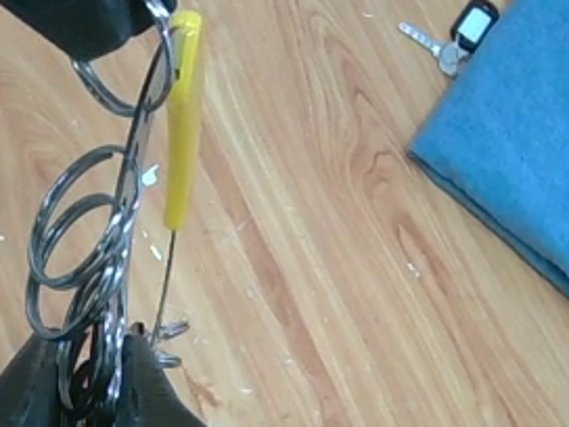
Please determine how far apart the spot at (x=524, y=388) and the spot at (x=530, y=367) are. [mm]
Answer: ~14 mm
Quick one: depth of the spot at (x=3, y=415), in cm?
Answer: Maybe 9.6 cm.
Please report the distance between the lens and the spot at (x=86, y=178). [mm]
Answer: It's about 410 mm away.
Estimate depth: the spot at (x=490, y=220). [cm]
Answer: Its depth is about 50.6 cm.
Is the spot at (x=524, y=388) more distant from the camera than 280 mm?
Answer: yes
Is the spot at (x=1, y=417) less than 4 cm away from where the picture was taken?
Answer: no
